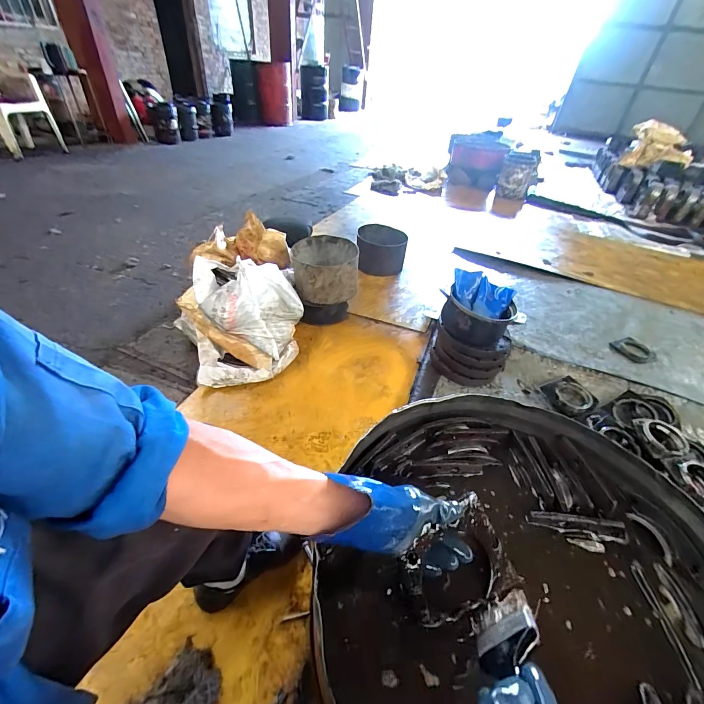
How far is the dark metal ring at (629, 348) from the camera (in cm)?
154.3
